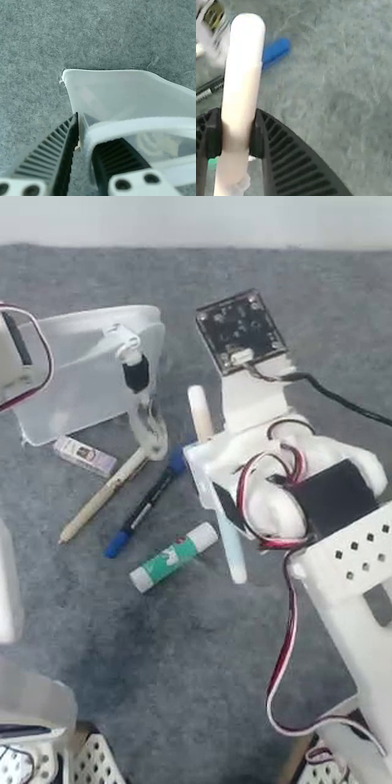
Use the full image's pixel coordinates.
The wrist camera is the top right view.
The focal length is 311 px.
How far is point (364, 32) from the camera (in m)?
0.29
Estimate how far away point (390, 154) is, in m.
0.26
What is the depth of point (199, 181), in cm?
10.1
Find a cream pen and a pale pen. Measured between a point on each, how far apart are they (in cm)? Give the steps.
Cream pen: pixel (238, 75), depth ≈ 12.3 cm
Pale pen: pixel (242, 58), depth ≈ 12.1 cm
Gap in the image plane ≈ 0.7 cm
Depth gap = 12.3 - 12.1 = 0.2 cm
Straight-line distance = √(gap in the image plane² + depth gap²) = √(0.7² + 0.2²) = 0.7 cm
